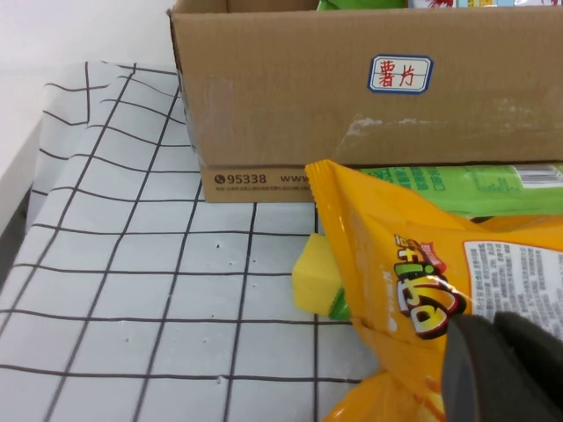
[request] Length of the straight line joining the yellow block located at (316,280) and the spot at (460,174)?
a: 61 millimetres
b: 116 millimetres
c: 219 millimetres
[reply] b: 116 millimetres
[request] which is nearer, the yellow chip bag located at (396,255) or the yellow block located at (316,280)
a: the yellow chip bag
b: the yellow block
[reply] a: the yellow chip bag
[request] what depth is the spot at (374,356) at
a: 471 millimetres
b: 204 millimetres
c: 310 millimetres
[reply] c: 310 millimetres
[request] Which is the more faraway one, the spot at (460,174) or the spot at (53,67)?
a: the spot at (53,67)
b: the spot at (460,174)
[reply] a: the spot at (53,67)
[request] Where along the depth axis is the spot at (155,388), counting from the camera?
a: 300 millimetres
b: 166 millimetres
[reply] a: 300 millimetres
